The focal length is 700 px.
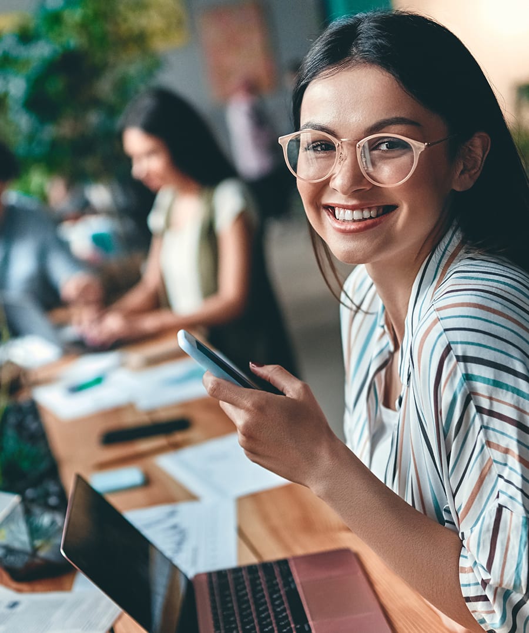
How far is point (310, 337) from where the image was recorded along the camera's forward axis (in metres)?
4.62

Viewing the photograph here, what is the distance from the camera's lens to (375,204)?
0.88 meters

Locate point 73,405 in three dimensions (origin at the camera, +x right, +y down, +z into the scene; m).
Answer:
(-0.56, 0.26, 2.04)

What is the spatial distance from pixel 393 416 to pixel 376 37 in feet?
1.77

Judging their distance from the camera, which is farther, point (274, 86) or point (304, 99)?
point (274, 86)

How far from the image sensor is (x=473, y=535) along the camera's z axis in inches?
29.3

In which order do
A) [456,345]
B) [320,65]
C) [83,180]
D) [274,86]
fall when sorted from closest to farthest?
[456,345], [320,65], [83,180], [274,86]

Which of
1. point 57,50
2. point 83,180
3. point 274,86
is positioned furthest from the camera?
point 274,86

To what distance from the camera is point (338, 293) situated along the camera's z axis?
1393mm

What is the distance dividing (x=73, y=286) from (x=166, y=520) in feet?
5.27

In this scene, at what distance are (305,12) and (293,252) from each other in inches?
105

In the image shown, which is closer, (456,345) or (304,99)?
(456,345)

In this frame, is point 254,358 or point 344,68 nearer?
point 344,68

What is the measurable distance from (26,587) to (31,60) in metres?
2.65

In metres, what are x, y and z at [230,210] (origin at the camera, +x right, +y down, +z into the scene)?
(-0.12, -0.37, 2.43)

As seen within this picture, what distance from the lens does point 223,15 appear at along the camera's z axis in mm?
7297

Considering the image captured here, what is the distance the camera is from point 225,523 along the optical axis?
1.29 meters

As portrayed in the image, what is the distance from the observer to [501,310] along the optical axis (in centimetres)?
77

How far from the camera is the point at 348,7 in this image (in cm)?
328

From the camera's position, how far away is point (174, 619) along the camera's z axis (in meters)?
0.96

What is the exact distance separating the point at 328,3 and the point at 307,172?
3226mm

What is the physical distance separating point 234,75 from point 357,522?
286 inches

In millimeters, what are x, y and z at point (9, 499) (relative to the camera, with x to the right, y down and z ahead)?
(-434, 311, 1191)
